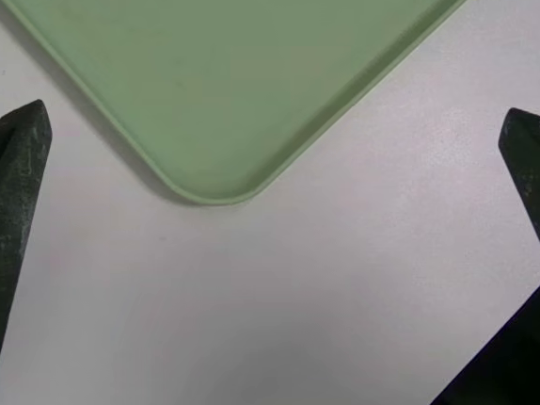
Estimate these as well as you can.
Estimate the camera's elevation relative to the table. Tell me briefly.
It's 289 mm up.

